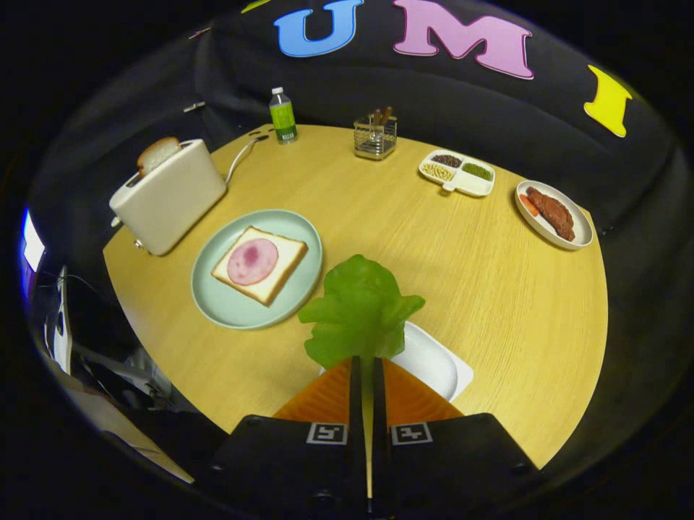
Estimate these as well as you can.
Query: How far is the round bench at (479, 289) to the white tray at (441, 365)?
A: 13 cm B: 7 cm
Result: A
Query: How far does the camera sit from the lettuce leaf at (359, 313)?
A: 8 cm B: 16 cm
Result: B
Query: From the camera, how far is the round bench at (479, 289)?
A: 15 cm B: 28 cm C: 49 cm D: 9 cm
Result: B
Query: Measure the straight-line distance from point (466, 232) to the ham-topped bread at (259, 265).
A: 32 cm B: 66 cm
Result: A
Query: Which is farther away in this picture, the white tray at (441, 365) or the ham-topped bread at (259, 265)?
A: the ham-topped bread B: the white tray
Result: A
Query: what is distance of point (233, 403) to the camera
A: 14 cm B: 22 cm
Result: B
Query: Determine whether point (449, 321) is located at a distance greater than 30 cm from the camera.
A: No B: Yes
Result: A
Query: Find the distance between point (466, 232) and the camera.
A: 131 cm B: 256 cm C: 34 cm D: 67 cm
Result: C
